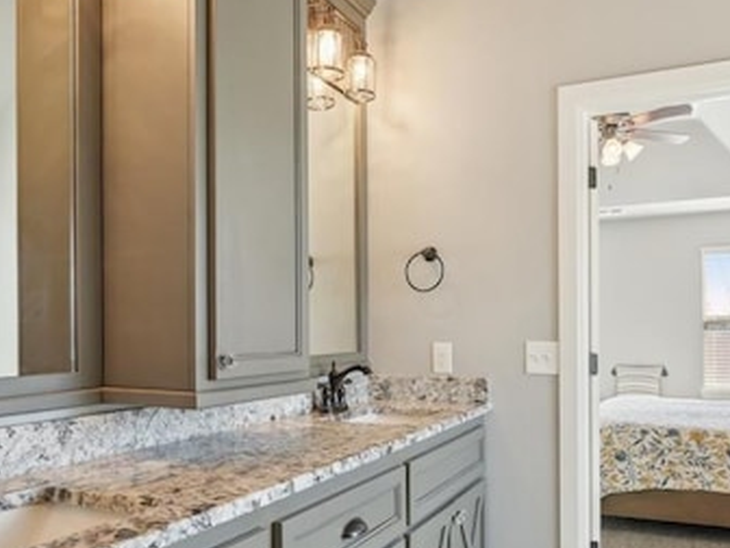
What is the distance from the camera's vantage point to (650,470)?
3604mm

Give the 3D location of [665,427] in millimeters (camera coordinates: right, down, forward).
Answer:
(1772, 905, 3658)

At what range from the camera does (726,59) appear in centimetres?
230

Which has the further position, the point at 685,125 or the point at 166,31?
the point at 685,125

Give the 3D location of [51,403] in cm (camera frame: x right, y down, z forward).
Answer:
(-72, 30, 150)

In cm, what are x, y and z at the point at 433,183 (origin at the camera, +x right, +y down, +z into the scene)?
(30, -37, 277)

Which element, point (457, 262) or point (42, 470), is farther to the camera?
point (457, 262)

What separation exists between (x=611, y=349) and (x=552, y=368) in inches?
191

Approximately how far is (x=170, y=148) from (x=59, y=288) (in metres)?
0.42

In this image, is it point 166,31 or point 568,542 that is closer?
point 166,31

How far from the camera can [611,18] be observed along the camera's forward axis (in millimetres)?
2507

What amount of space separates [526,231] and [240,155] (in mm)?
1314

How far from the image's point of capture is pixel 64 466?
1.48 meters

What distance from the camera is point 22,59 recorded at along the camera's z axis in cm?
159

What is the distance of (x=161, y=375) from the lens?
1539 mm

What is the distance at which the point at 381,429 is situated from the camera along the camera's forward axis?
6.42 feet

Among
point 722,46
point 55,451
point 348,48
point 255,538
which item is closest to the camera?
point 255,538

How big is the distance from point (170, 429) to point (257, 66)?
1.01 metres

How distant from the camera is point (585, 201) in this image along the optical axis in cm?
251

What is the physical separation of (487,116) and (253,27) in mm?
1211

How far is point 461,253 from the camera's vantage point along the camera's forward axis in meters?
2.69

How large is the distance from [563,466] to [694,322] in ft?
16.0

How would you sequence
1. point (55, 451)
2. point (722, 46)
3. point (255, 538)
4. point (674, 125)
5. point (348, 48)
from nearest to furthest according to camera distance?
point (255, 538)
point (55, 451)
point (722, 46)
point (348, 48)
point (674, 125)
